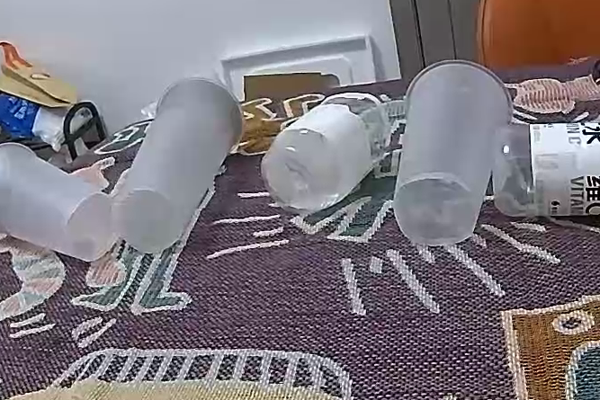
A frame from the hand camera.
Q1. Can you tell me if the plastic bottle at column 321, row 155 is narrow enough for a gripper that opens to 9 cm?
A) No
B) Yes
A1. B)

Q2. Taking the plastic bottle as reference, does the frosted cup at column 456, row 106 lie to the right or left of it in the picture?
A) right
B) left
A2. A)

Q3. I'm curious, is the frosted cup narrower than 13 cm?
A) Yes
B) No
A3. A)

